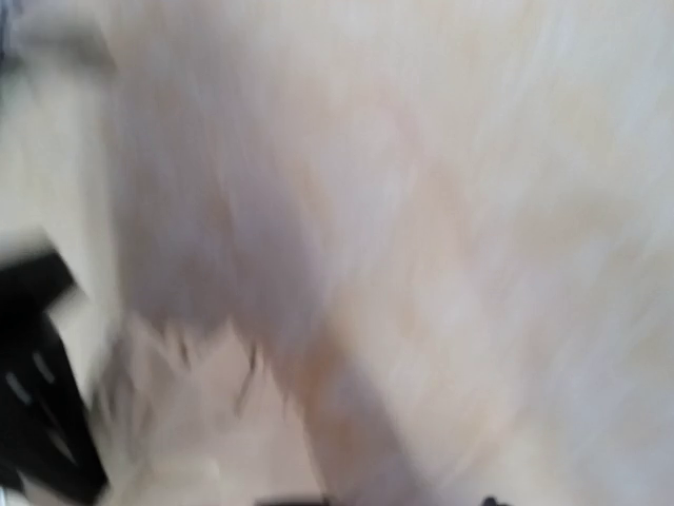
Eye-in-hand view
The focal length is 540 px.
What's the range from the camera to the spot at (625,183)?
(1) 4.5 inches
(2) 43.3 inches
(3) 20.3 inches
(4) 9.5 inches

(4) 9.5 inches

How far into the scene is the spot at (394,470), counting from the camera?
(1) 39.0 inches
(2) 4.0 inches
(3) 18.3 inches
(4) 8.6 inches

(4) 8.6 inches

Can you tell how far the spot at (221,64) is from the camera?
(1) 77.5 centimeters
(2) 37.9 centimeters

(2) 37.9 centimeters

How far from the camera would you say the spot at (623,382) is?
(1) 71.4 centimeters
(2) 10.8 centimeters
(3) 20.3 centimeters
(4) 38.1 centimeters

(3) 20.3 centimeters

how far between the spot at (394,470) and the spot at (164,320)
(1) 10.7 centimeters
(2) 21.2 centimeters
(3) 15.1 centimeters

(3) 15.1 centimeters

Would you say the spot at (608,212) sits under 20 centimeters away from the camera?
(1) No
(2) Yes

(1) No

